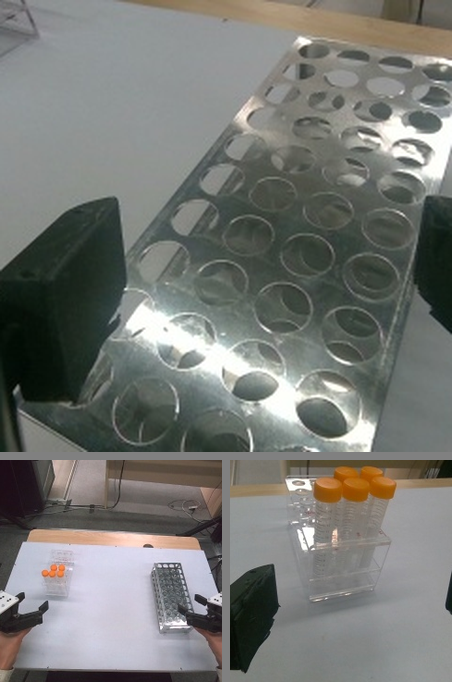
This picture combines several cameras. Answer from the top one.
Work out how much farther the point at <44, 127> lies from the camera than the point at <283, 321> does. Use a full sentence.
How much farther the point at <44, 127> is than the point at <283, 321> from the camera: 20.4 centimeters.

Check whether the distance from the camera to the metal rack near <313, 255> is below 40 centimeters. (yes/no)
yes

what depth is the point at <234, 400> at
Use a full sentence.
The distance from the camera to the point at <234, 400> is 12.0 centimeters.

